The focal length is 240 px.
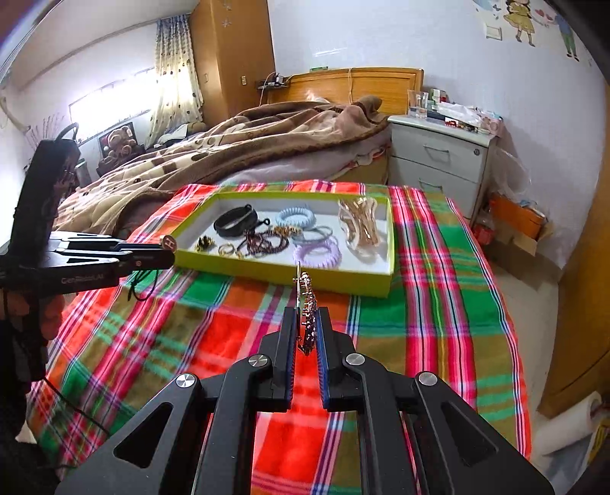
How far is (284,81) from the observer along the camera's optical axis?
155.2 cm

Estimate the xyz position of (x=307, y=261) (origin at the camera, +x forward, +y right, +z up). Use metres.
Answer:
(0.261, 0.005, -0.006)

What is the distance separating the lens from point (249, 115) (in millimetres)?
1302

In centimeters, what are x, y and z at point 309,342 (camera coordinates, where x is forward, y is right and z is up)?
(11.4, 0.3, -4.4)

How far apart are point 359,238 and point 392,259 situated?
47mm

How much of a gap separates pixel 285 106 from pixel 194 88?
1.498m

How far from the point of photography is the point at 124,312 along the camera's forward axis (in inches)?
8.73

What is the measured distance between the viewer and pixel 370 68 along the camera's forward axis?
100.5 centimetres

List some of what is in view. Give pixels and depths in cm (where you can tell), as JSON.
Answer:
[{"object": "grey nightstand", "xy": [439, 160], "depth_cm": 69.2}, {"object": "brown blanket", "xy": [248, 145], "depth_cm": 65.7}, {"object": "round gold pendant", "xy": [169, 243], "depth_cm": 19.3}, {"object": "plaid cloth", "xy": [439, 305], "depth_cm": 19.7}, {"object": "yellow-green tray", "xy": [290, 276]}]

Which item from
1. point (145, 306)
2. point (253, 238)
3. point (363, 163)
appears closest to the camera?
point (145, 306)

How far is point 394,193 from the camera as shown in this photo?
1.242ft

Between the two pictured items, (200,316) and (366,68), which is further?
(366,68)

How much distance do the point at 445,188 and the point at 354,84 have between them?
92.9cm

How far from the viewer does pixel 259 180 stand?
2.067 ft

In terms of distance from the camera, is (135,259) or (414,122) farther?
(414,122)

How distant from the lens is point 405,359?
0.538 feet

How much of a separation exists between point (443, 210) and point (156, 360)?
1.417 feet

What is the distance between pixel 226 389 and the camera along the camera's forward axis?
0.062 m
